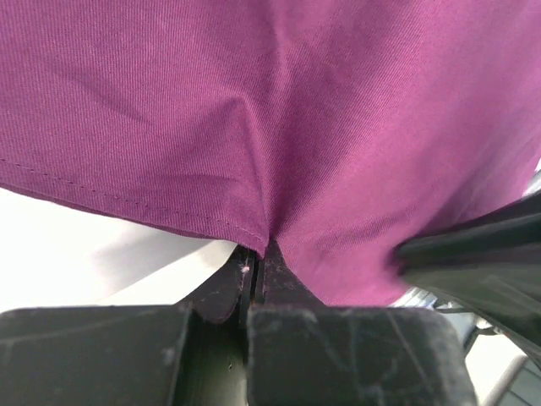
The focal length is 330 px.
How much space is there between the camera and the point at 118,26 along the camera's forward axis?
89 millimetres

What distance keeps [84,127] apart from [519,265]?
0.542 ft

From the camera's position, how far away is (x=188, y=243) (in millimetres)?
144

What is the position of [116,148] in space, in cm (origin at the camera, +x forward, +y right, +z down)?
(10.2, -4.8, -1.8)

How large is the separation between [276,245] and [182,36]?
8.0 centimetres

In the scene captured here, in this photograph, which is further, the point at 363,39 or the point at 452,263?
the point at 452,263

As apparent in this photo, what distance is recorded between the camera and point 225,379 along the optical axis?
60 millimetres

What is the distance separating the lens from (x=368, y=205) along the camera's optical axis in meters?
0.161

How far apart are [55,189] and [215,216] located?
1.94 inches

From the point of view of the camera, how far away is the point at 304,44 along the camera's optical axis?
4.34 inches

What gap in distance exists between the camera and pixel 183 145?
0.113 metres

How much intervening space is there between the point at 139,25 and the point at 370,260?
0.153 m

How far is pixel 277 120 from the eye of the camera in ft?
0.403

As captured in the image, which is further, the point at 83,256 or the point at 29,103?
the point at 83,256

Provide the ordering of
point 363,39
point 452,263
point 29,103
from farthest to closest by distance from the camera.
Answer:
point 452,263
point 363,39
point 29,103

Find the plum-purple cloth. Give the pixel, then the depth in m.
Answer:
[354,126], 0.120 m

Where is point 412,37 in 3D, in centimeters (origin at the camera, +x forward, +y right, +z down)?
(10.9, 4.6, -5.6)

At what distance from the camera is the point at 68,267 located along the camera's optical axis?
0.115 m
